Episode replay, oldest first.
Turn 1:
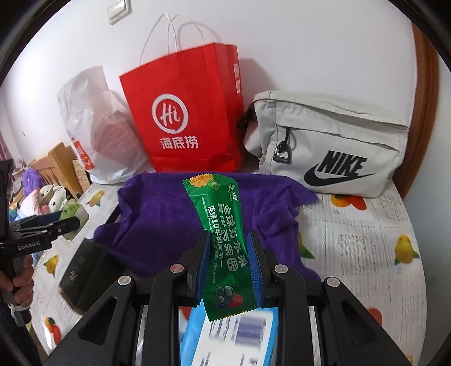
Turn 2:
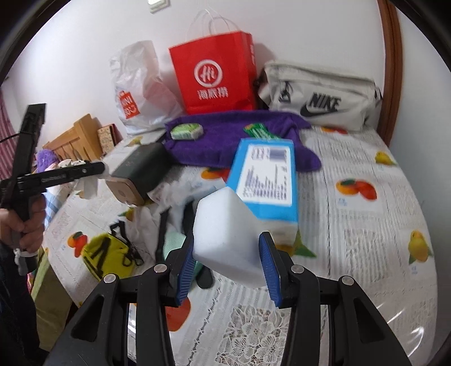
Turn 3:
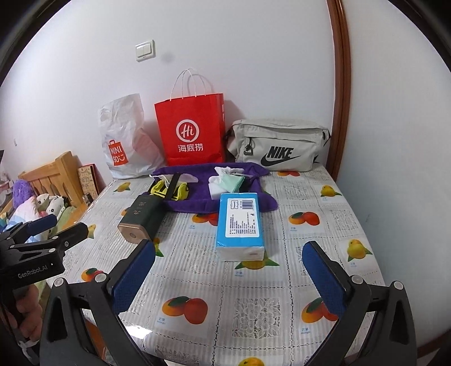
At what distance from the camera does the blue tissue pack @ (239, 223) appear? Approx. 34.3 cm.
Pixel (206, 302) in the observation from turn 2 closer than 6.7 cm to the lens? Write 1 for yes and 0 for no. 0
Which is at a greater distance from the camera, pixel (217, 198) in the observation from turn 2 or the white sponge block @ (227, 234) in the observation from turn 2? Pixel (217, 198) in the observation from turn 2.
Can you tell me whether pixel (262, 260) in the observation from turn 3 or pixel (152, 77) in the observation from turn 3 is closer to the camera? Pixel (262, 260) in the observation from turn 3.
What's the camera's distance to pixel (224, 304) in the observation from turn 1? Approx. 9.4 cm.
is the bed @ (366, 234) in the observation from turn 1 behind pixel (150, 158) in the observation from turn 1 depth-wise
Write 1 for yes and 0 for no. 0
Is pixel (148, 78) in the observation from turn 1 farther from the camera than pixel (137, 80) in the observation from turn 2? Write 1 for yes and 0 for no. 0
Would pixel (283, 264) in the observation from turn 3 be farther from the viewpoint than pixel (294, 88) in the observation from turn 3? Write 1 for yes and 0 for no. 0
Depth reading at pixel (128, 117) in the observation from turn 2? Approx. 49.1 cm.
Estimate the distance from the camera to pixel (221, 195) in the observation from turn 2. Approx. 11.7 cm.
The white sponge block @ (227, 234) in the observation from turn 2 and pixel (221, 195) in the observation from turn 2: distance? Approx. 3.2 cm.
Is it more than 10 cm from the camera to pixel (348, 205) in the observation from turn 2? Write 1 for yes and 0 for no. 1
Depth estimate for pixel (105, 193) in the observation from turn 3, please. Approx. 56.1 cm.
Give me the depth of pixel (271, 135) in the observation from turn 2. Approx. 36.3 cm.
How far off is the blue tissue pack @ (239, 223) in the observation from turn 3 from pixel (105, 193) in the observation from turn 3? Approx. 55.6 cm.
